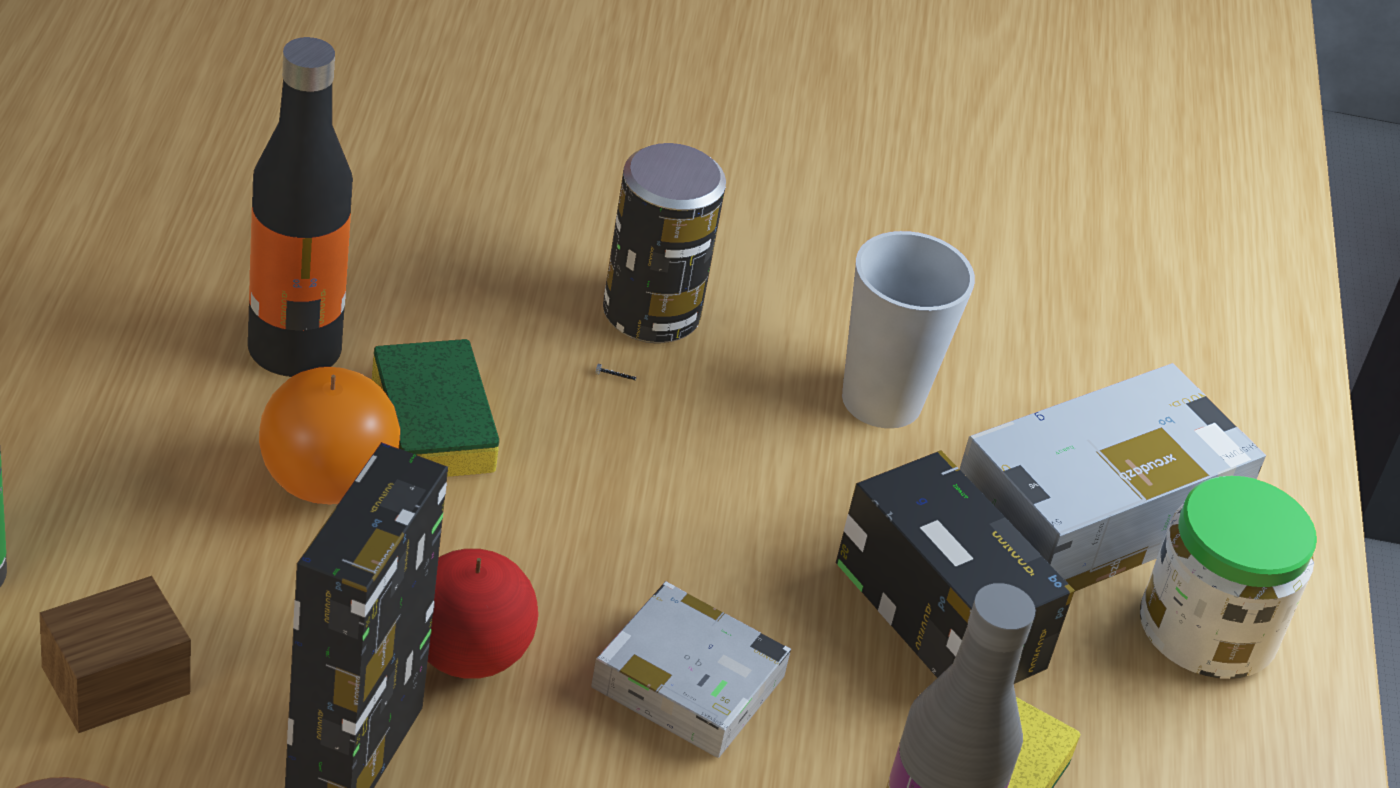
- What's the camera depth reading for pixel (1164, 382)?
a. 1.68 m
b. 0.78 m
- a
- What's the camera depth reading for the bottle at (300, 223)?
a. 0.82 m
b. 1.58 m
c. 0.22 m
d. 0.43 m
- b
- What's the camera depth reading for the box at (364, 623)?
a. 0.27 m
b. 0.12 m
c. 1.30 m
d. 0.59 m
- c
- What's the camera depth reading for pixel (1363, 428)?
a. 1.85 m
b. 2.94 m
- b
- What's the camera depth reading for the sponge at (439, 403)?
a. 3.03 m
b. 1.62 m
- b
